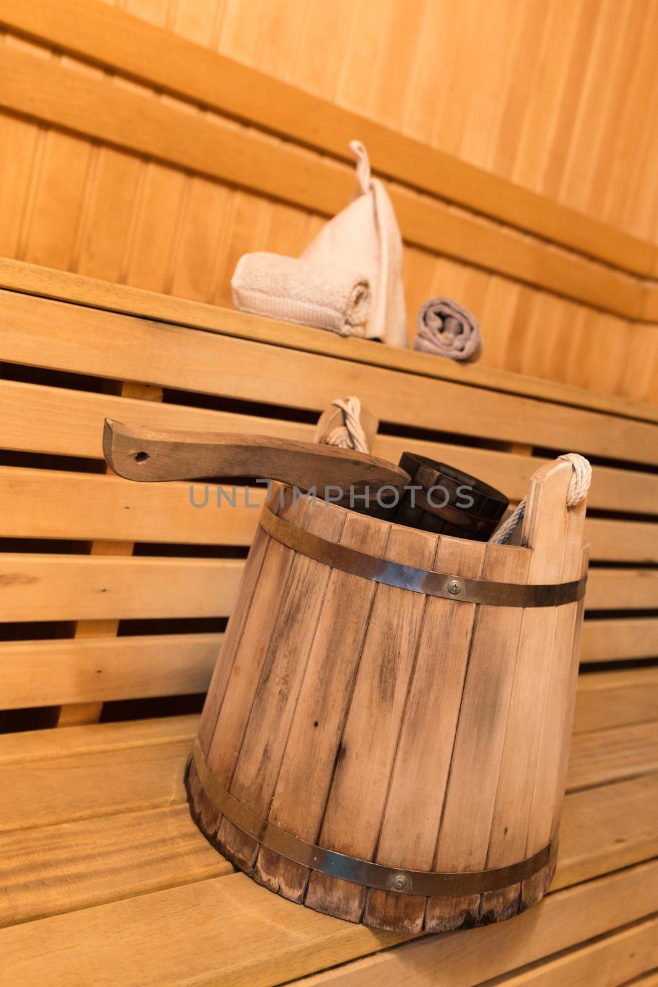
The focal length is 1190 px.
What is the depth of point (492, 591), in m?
0.746
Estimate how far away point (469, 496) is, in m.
0.846
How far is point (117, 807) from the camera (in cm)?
83.3
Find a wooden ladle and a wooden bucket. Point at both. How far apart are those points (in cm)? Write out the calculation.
Wooden ladle: pixel (245, 460), depth ≈ 75.3 cm
Wooden bucket: pixel (396, 715), depth ≈ 73.9 cm
Gap across the image ≈ 18.5 cm
Depth gap = 75.3 − 73.9 = 1.4 cm
Total distance = √(gap across the image² + depth gap²) = √(18.5² + 1.4²) = 18.6 cm
